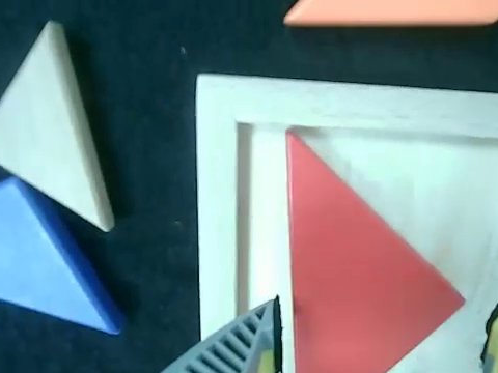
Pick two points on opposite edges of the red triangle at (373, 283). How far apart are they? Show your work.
Actual span ≈ 4.4 cm
Edge pixels: (292, 287), (448, 281)
Span in pixels = √((448 - 292)² + (287 - 281)²) = 156 px
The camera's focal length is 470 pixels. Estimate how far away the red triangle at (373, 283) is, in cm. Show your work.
Depth = focal length · actual span / span in pixels = 470 · 4.4 / 156 = 13.3 cm
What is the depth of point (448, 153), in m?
0.126
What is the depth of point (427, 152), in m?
0.126
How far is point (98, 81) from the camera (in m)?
0.116
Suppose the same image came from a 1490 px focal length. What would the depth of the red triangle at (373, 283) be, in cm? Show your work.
Depth = focal length · actual span / span in pixels = 1490 · 4.4 / 156 = 42.0 cm
